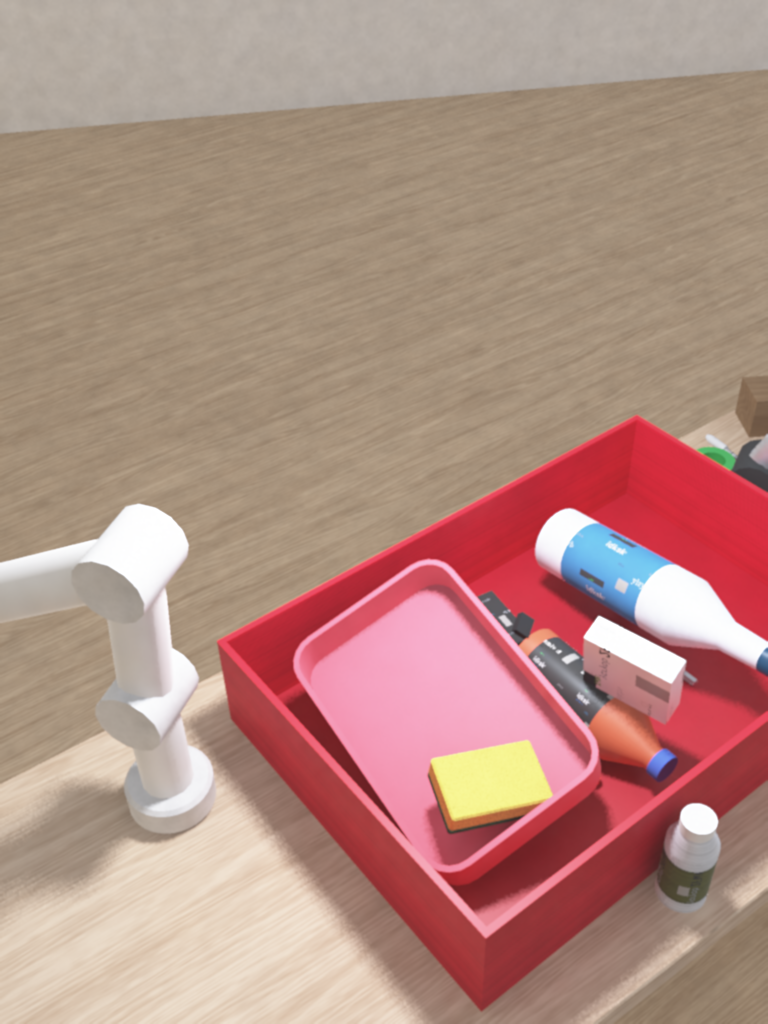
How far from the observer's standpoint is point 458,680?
113.4 cm

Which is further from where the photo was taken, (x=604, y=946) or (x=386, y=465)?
(x=386, y=465)

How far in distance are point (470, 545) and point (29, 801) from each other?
54.3cm

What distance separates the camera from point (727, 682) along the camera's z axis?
120.6 centimetres

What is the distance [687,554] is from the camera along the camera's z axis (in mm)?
1361

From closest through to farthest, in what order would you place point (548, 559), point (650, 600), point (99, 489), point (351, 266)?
point (650, 600)
point (548, 559)
point (99, 489)
point (351, 266)

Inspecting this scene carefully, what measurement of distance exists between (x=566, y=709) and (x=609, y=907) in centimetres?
17.8

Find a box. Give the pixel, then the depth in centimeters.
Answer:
[633, 670], 104.6 centimeters

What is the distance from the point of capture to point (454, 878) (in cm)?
101.0

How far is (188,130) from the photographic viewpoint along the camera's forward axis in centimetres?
416.5

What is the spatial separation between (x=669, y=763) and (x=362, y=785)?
299mm

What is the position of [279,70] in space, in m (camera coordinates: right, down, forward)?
(-0.389, -1.645, 4.199)

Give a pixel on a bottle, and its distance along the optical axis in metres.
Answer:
(599, 708), 1.103 metres

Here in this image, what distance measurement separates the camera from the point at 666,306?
3111 mm

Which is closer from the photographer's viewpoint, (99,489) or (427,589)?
(427,589)

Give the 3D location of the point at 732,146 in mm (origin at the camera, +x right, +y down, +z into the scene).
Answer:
(1212, -1272, 3920)

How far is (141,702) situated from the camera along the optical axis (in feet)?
3.197

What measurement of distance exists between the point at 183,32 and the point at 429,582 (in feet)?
11.401

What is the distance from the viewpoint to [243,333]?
3.064 meters
